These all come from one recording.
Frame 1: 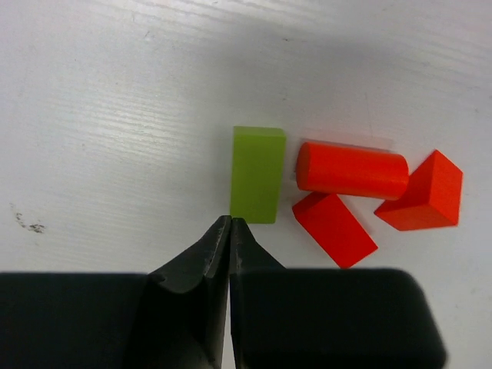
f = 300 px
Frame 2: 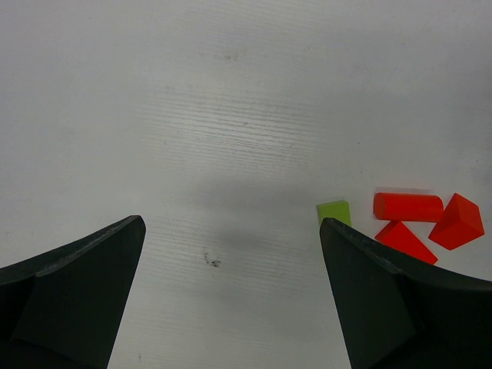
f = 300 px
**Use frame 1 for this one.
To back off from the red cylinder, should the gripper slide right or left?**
Left.

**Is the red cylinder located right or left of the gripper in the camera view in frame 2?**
Right.

